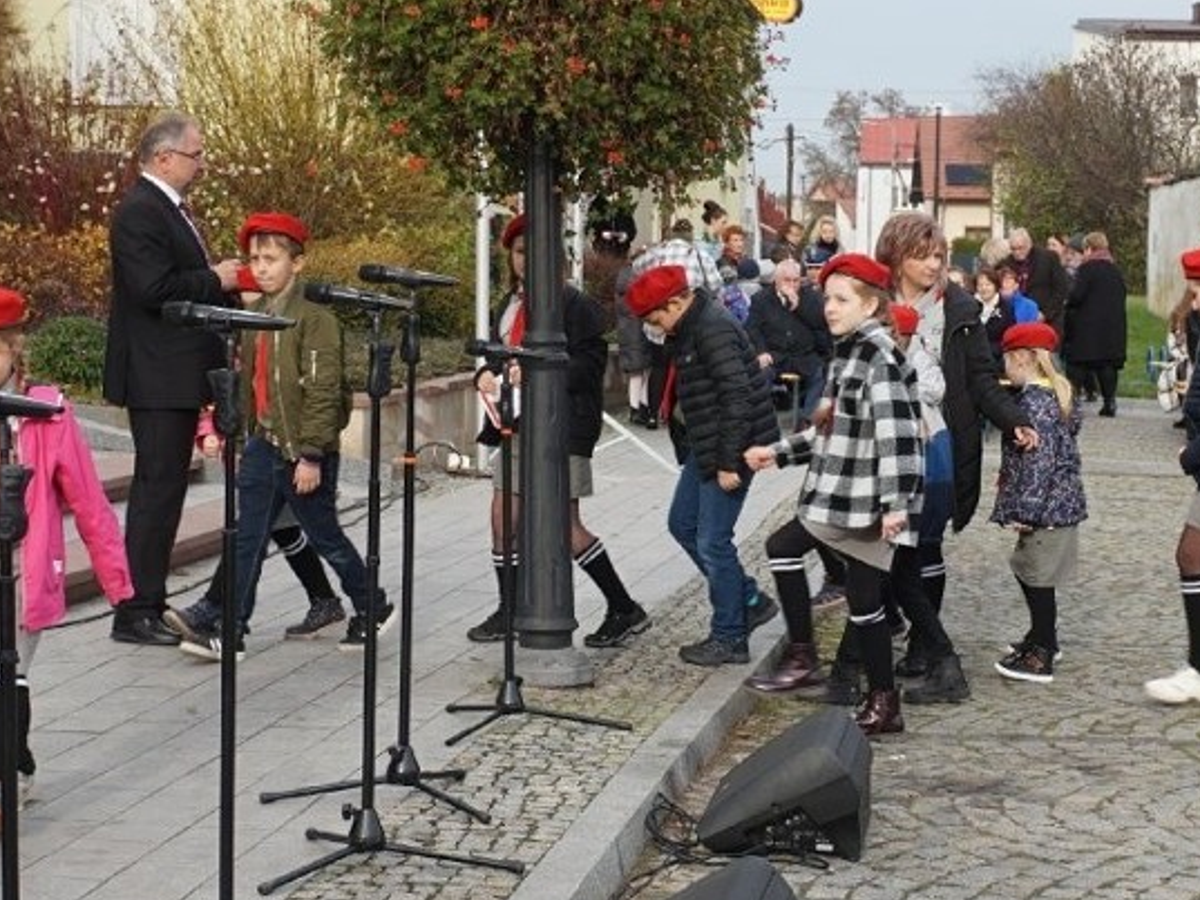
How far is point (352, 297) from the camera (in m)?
6.863
